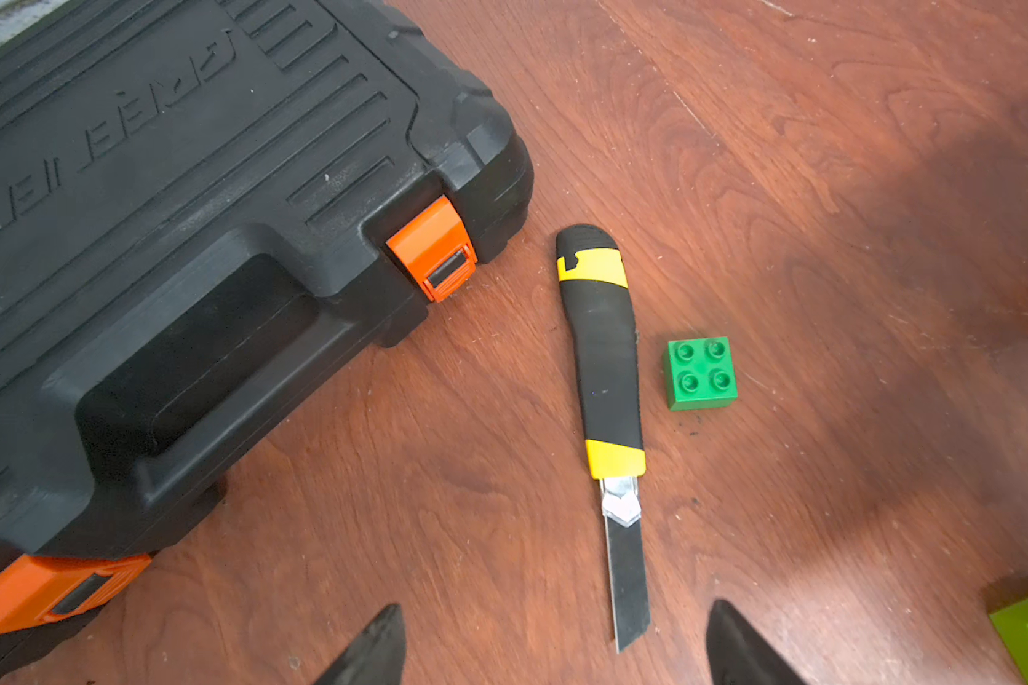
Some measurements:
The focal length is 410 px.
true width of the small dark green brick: 35 mm
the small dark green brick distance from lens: 218 mm
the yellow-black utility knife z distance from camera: 226 mm
